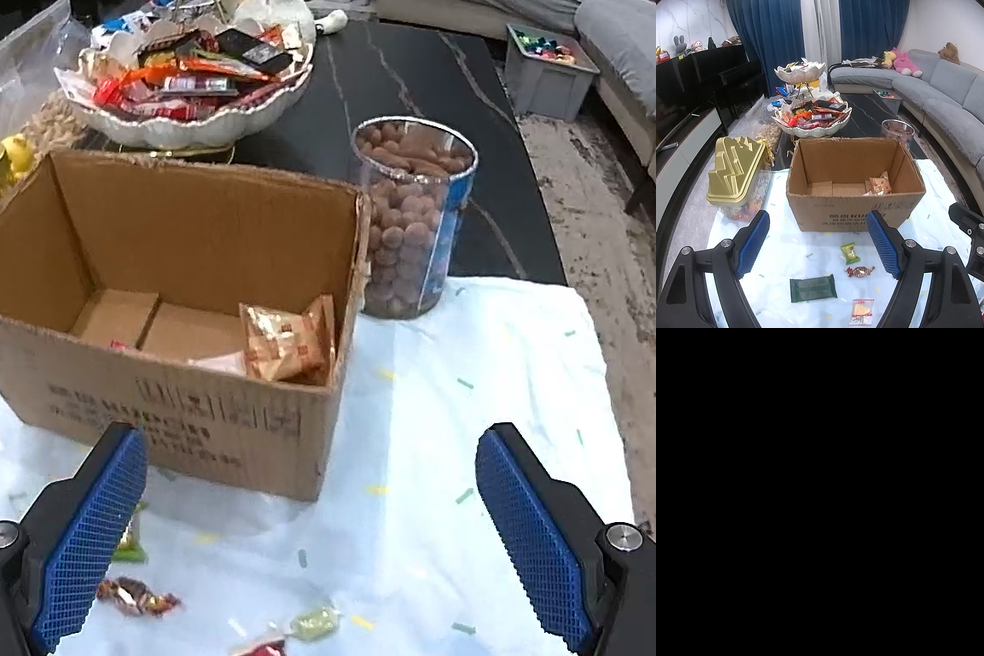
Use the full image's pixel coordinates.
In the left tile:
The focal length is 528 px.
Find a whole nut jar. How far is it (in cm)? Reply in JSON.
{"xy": [410, 226], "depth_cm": 37.7}
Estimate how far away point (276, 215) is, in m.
0.339
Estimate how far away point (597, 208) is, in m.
1.231
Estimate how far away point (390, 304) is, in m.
0.430
